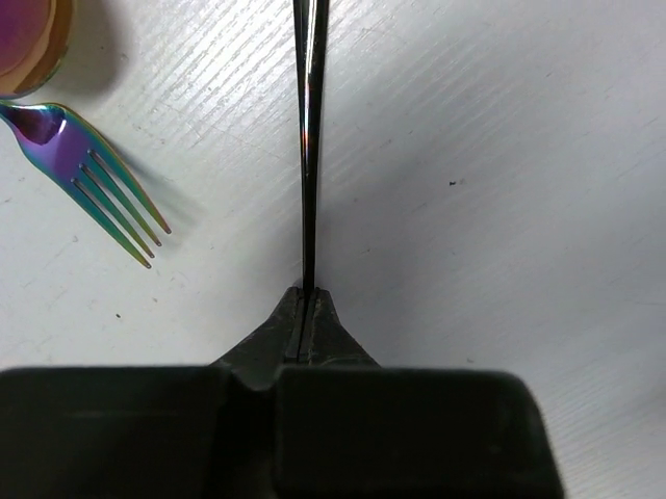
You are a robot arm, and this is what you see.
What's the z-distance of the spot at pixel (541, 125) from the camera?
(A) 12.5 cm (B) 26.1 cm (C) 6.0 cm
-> A
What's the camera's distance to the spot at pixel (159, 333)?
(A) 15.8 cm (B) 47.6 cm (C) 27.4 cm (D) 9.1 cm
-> A
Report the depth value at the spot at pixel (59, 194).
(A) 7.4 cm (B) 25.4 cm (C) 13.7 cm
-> C
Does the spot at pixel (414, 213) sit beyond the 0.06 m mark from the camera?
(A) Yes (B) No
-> A
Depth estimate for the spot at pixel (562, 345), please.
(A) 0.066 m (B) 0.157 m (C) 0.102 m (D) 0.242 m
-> B
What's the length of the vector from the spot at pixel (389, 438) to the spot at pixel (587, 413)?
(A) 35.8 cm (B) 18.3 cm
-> B
